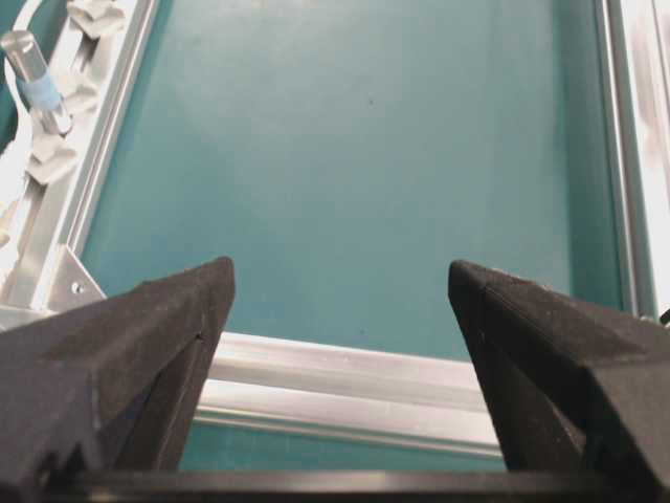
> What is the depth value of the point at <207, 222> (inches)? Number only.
12
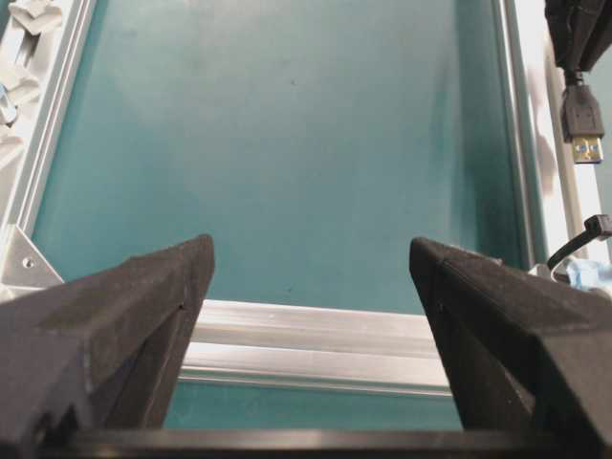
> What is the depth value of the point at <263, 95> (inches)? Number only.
13
